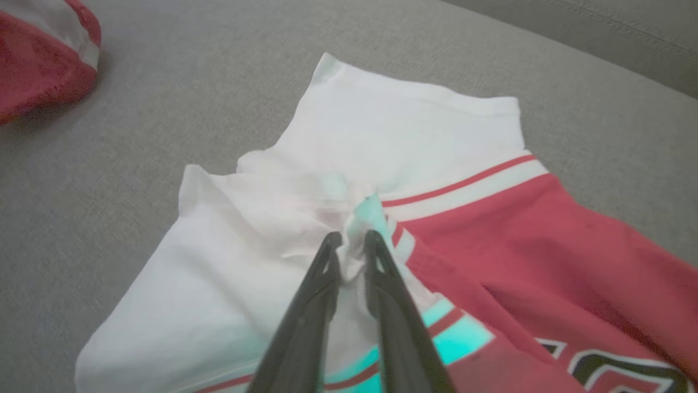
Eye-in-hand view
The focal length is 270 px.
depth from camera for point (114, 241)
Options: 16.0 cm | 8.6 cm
16.0 cm
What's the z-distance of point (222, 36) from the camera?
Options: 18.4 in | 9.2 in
9.2 in
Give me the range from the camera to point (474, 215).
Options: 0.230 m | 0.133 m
0.133 m
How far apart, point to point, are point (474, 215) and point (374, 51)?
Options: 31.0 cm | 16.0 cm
16.0 cm
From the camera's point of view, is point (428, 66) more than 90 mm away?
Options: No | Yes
Yes
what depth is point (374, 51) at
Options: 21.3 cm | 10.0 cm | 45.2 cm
21.3 cm
